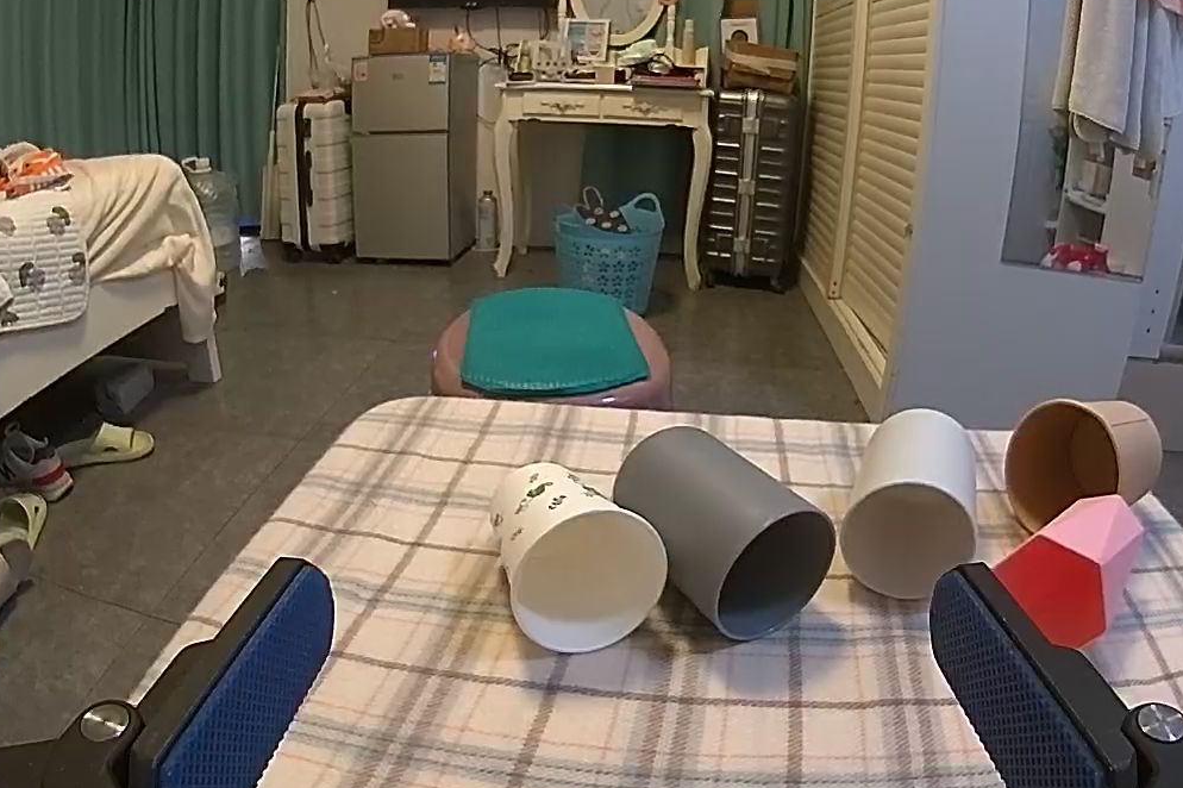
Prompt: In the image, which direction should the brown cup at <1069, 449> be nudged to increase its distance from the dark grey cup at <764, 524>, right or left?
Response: right

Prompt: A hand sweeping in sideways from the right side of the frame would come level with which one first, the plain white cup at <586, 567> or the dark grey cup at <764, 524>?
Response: the dark grey cup

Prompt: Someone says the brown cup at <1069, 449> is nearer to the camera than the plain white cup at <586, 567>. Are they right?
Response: no

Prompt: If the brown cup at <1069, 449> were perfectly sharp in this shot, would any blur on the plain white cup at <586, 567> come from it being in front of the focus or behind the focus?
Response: in front of the focus

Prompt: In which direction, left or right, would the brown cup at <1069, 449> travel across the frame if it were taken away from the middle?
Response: right

